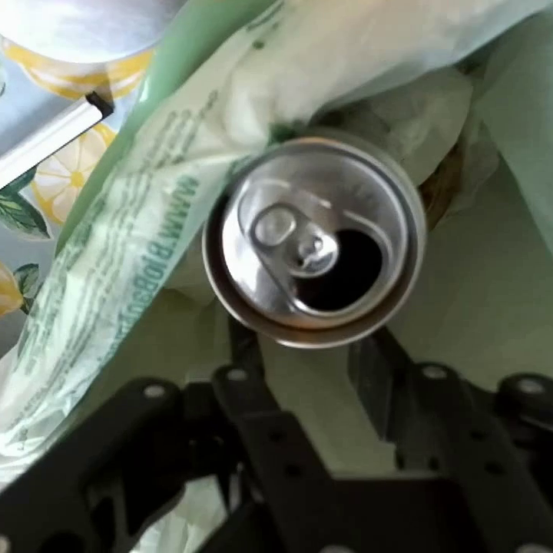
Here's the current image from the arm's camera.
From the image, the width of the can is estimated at 0.053m.
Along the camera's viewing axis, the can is 0.140m out.
